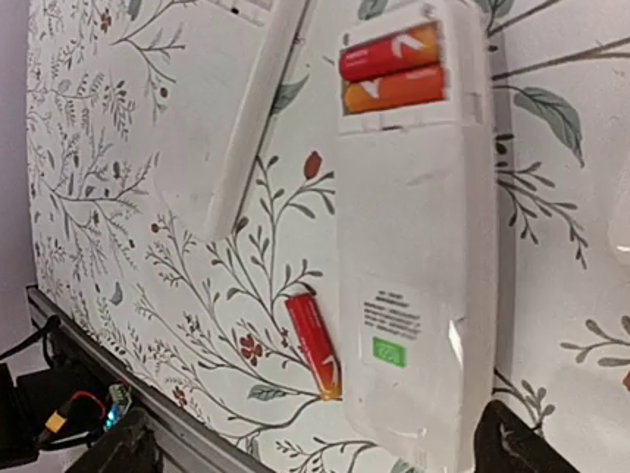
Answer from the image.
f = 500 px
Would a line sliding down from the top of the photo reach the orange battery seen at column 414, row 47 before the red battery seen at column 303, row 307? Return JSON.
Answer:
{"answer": "yes"}
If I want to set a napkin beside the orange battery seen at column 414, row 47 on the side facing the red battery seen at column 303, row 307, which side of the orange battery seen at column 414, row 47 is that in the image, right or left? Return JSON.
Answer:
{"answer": "left"}
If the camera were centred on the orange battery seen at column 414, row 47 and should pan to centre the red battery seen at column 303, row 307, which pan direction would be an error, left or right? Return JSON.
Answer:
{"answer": "right"}
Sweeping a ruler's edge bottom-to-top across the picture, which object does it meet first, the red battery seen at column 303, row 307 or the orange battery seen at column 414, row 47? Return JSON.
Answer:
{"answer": "the red battery"}
